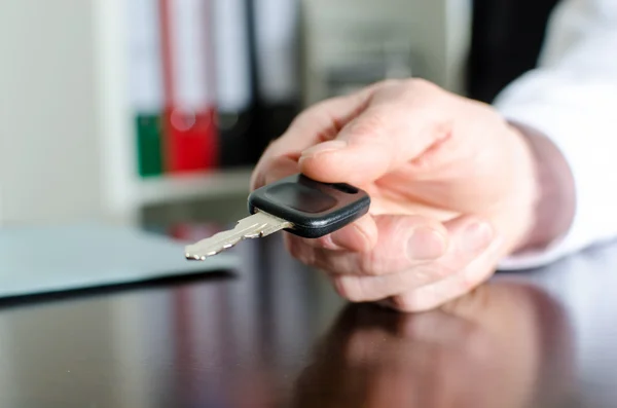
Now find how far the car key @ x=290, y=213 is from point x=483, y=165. 0.128 meters
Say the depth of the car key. 0.370 meters
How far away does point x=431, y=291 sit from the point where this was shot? 0.444 meters
